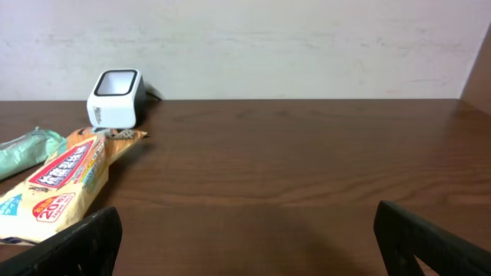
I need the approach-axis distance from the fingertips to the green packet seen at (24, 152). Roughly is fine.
25 cm.
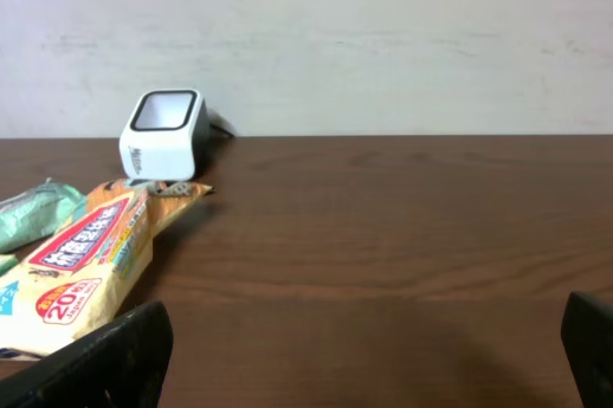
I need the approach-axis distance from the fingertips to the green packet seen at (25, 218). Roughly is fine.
25 cm.
